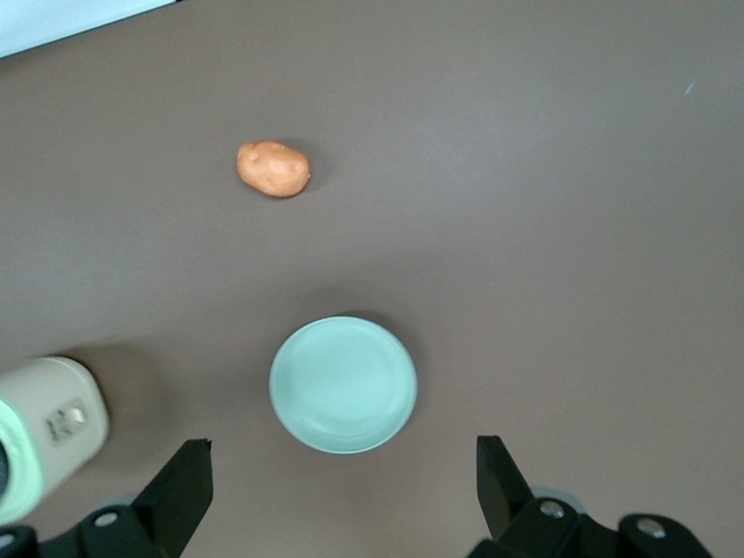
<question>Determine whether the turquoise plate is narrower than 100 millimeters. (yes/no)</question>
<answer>no</answer>
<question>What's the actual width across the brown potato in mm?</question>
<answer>65</answer>
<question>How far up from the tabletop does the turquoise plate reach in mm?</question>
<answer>21</answer>
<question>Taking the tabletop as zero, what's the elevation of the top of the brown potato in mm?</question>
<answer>55</answer>
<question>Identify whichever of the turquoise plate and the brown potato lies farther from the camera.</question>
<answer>turquoise plate</answer>
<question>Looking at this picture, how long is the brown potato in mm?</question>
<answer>93</answer>
